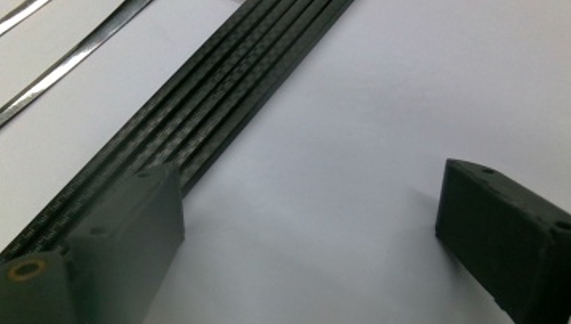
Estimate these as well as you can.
Question: Nearer to camera: point 396,173, or point 570,305?
a. point 570,305 b. point 396,173
Answer: a

Question: camera to point 472,32 distance pls
a. 2 centimeters b. 4 centimeters c. 8 centimeters d. 15 centimeters
Answer: d

Question: Point 16,0 or point 410,260: which one is nearer the camera?
a. point 410,260 b. point 16,0
Answer: a

Question: Q: distance between point 98,125 and point 16,0?
a. 9 centimeters b. 4 centimeters
Answer: a

